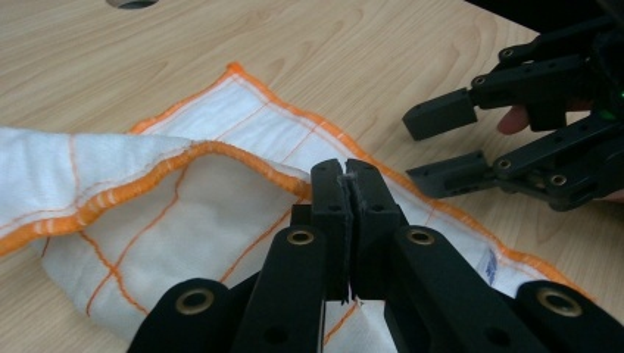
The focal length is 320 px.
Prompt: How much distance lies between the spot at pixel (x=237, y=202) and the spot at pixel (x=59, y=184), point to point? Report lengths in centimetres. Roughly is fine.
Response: 8 cm

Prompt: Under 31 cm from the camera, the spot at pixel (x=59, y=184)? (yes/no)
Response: yes

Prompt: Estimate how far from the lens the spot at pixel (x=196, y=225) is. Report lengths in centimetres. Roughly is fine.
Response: I'd estimate 17 cm.

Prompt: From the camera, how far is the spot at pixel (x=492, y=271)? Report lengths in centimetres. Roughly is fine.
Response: 17 cm, roughly.

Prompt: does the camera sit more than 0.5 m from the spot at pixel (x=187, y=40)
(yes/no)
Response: no

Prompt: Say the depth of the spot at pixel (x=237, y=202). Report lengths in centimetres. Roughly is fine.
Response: I'd say 17 cm.

